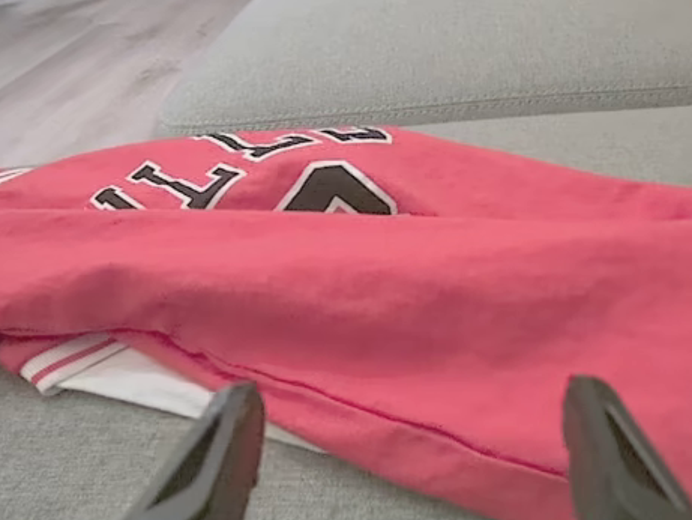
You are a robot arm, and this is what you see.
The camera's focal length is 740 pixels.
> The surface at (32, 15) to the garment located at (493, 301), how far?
Straight-line distance, the surface at (32, 15) to the garment located at (493, 301): 3362 mm.
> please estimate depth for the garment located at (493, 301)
The z-distance from the camera to the garment located at (493, 301) is 202 mm.
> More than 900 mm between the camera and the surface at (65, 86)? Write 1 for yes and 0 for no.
1
